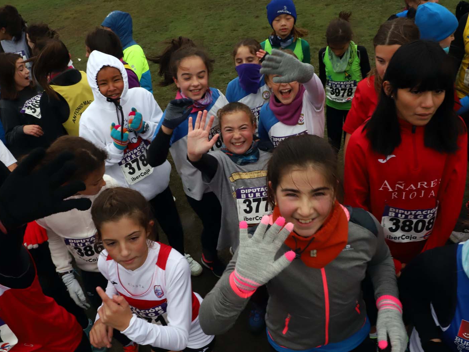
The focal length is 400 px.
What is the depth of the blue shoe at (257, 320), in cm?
290.6
